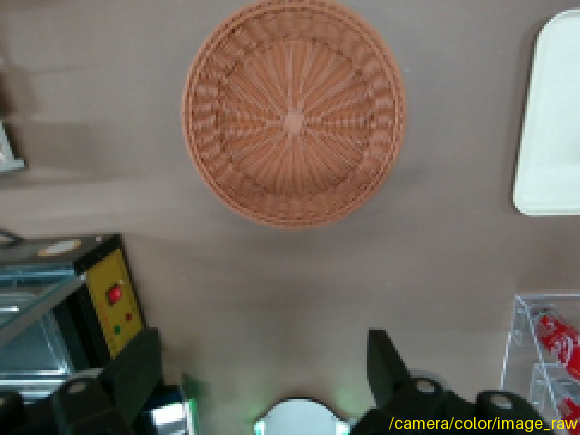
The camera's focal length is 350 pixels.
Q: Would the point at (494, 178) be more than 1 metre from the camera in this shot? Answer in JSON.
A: {"result": false}
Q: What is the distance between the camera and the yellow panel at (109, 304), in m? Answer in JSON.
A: {"result_m": 0.550}
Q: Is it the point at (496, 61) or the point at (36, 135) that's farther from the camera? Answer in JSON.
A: {"result": "point at (36, 135)"}
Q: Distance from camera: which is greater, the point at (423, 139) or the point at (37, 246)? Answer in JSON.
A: {"result": "point at (37, 246)"}
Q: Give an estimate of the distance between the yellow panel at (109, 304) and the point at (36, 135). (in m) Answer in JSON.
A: {"result_m": 0.293}
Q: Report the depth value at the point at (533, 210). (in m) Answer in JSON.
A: {"result_m": 0.515}
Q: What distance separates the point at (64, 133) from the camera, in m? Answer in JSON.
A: {"result_m": 0.549}
